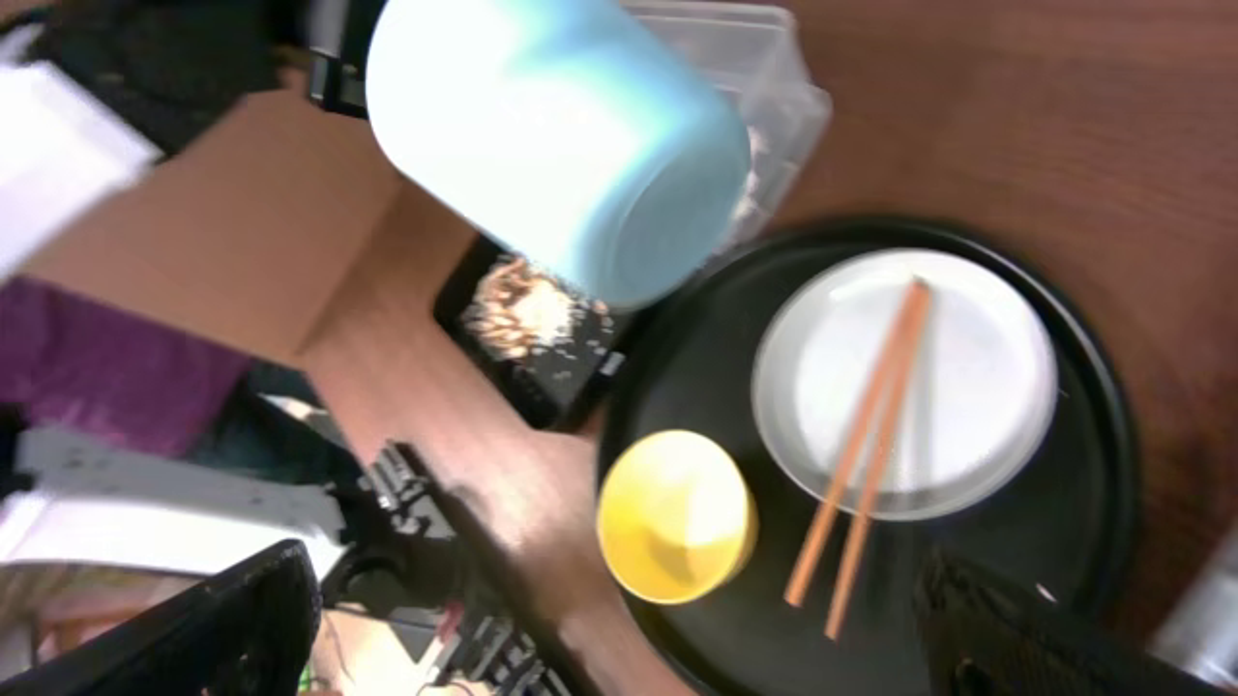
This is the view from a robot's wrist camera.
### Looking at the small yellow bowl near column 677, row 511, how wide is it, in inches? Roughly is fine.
5 in

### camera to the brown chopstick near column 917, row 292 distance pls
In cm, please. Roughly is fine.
44 cm

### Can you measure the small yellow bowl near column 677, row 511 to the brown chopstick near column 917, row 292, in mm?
240 mm

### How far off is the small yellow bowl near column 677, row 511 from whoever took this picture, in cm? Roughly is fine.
49 cm

